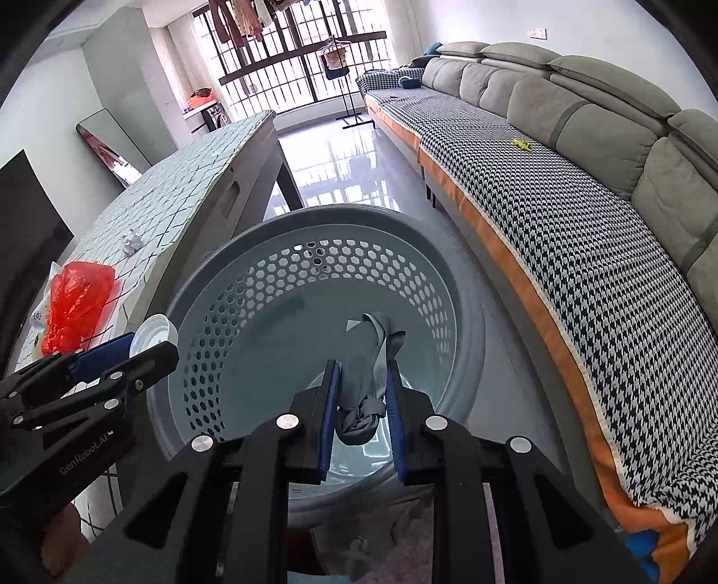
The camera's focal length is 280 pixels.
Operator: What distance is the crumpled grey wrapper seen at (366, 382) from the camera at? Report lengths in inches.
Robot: 4.7in
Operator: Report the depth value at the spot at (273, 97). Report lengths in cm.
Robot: 280.9cm
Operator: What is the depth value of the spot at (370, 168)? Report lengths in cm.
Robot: 184.9cm
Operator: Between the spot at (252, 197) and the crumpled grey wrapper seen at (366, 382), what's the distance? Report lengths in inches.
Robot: 20.7in
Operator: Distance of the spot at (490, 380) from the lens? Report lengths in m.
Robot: 0.759m
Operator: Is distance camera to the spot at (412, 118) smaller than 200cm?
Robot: yes
